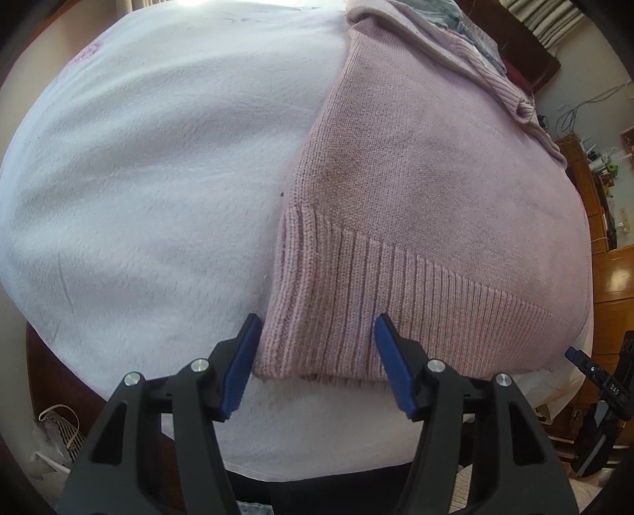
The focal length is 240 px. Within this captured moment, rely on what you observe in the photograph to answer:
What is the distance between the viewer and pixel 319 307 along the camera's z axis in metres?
0.119

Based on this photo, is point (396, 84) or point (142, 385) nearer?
point (142, 385)

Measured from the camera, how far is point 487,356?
149 mm

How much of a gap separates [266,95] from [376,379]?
0.670ft

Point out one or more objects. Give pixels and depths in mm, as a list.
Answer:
- bed [158,178]: 119 mm
- pink sweater [428,190]: 154 mm

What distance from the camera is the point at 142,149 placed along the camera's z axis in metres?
0.119

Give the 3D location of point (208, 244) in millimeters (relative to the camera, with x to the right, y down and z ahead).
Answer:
(-59, -9, 121)

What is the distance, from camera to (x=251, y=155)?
5.32 inches

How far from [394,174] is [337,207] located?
0.050m

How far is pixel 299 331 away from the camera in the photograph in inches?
4.33

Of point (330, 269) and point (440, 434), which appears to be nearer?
point (440, 434)

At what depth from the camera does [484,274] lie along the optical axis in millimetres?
155

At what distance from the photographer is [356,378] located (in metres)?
0.126

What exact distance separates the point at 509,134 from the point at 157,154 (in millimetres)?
373

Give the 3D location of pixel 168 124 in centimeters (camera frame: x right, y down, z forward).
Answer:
(-10.4, -9.5, 12.5)

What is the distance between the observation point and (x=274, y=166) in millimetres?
137

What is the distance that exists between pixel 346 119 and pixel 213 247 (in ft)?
0.387

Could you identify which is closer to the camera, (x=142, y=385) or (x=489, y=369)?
(x=142, y=385)
